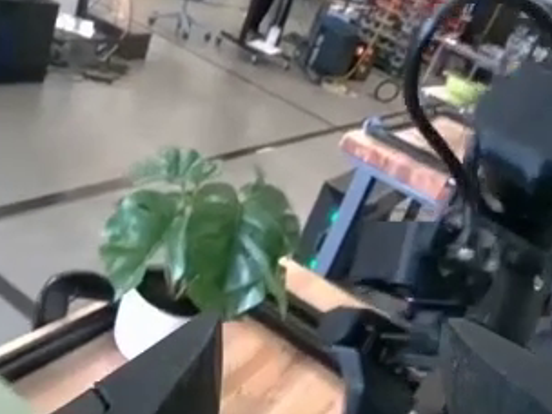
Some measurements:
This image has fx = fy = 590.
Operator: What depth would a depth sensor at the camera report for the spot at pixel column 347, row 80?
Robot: 6.11 m
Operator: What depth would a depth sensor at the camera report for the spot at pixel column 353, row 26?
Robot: 5.79 m
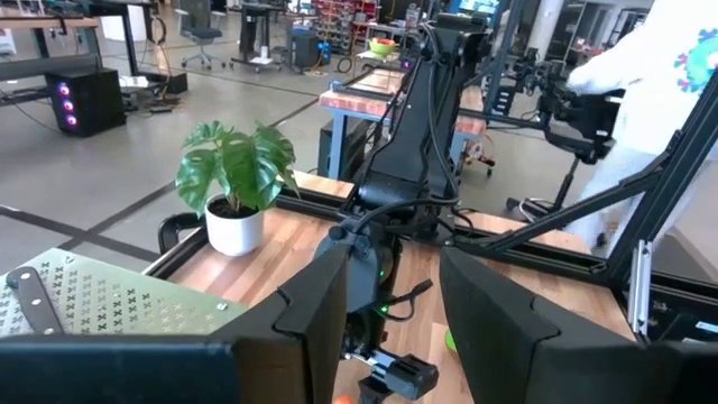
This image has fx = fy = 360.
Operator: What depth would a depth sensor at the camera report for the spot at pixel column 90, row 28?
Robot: 3.27 m
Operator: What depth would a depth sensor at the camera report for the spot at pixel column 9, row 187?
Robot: 2.29 m
